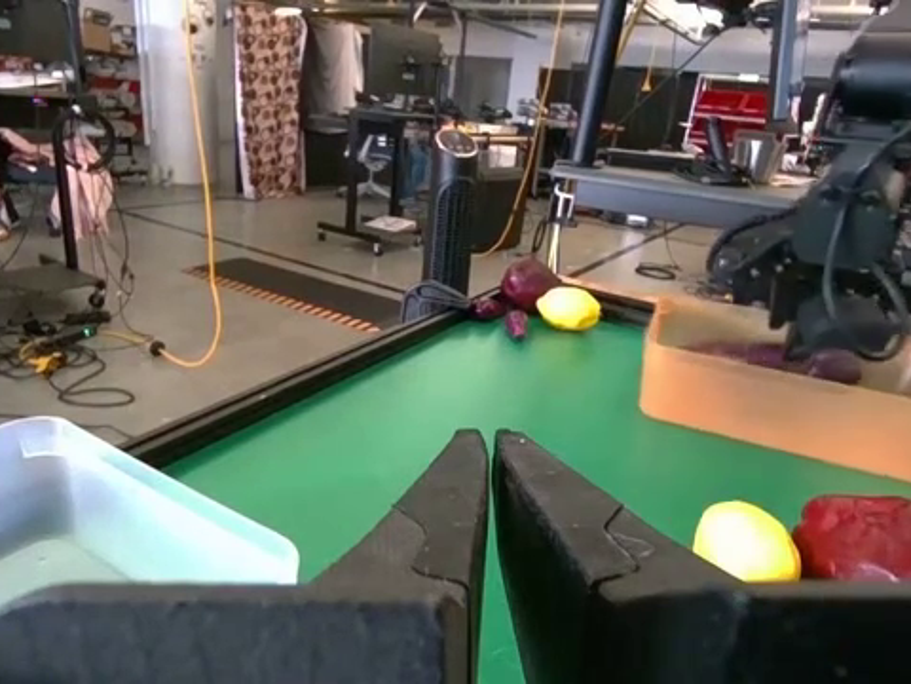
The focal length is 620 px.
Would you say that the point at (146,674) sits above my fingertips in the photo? No.
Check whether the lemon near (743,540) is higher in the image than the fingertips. No.
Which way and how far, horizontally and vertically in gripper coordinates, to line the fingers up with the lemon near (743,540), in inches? 5.7in right / 5.6in down.
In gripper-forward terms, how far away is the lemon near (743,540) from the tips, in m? Approximately 0.162m.
